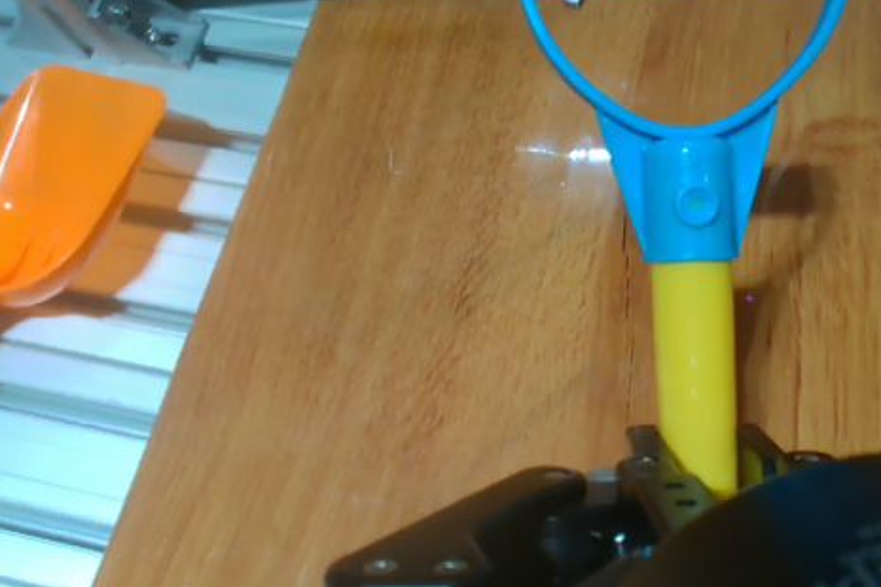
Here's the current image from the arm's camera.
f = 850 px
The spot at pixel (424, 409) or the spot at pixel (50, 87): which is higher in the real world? the spot at pixel (50, 87)
